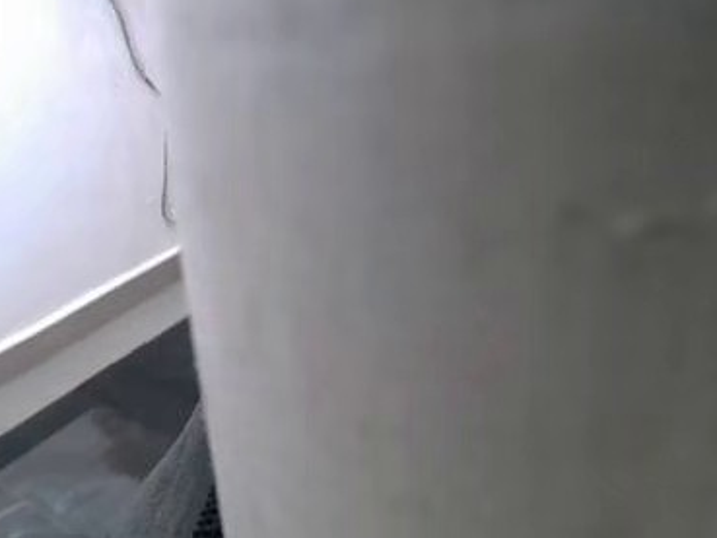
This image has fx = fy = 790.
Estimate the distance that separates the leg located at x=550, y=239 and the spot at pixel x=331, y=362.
It's about 1.7cm.
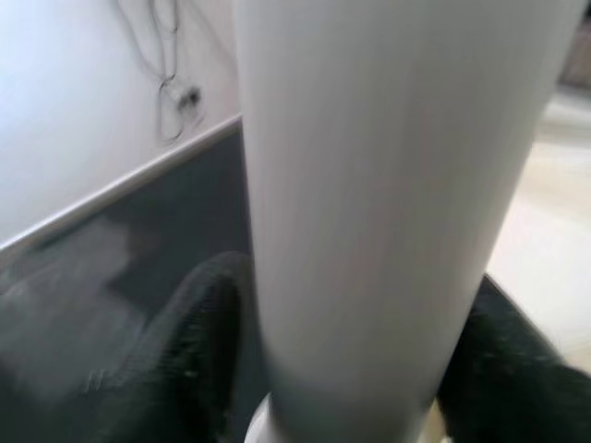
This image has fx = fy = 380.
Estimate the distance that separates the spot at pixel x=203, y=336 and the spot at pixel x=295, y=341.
It's about 1.7cm.
